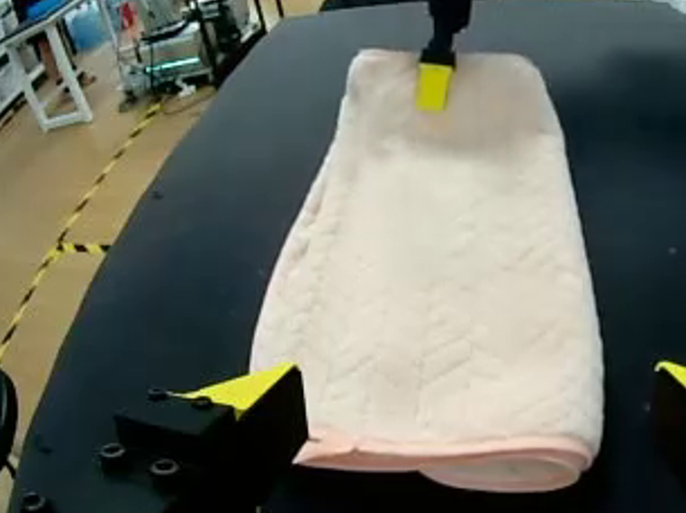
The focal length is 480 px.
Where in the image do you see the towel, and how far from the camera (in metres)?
[441,262], 0.295 metres

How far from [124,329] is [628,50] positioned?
2.004 feet

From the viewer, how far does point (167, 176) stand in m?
0.48

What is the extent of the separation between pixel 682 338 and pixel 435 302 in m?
0.16

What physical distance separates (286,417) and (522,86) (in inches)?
13.55

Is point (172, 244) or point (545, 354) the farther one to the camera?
point (172, 244)

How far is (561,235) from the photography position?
0.28 metres

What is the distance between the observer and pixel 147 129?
6.910 ft

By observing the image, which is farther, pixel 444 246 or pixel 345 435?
pixel 444 246

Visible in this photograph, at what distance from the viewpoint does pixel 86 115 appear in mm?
2360

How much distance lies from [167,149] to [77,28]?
247.1 centimetres

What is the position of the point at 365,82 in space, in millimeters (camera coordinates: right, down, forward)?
(16, -154, 407)

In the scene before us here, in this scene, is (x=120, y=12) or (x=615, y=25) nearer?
(x=615, y=25)

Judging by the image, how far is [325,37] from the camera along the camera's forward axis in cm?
64.2

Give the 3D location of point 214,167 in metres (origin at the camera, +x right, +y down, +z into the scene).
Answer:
(-0.134, -0.085, 0.470)

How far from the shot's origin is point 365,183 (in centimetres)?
35.9

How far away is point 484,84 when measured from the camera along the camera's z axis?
371mm

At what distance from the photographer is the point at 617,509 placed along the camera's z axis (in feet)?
0.63
